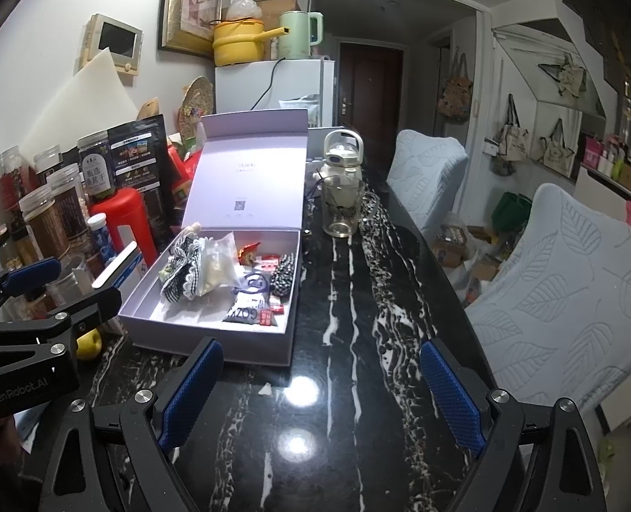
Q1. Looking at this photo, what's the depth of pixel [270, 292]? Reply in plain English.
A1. From the lens, pixel [270, 292] is about 37.6 centimeters away.

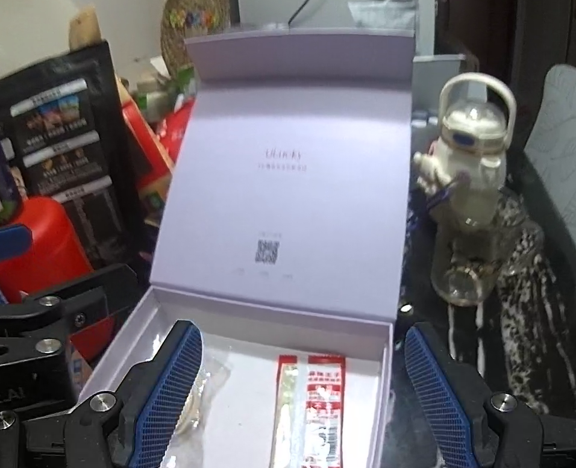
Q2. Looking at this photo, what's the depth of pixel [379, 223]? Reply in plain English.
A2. From the lens, pixel [379, 223] is about 29.7 centimeters away.

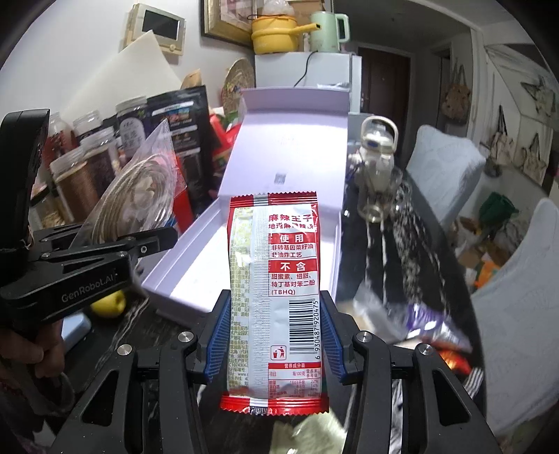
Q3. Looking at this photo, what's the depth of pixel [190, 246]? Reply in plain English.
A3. From the lens, pixel [190, 246] is about 32.0 centimeters away.

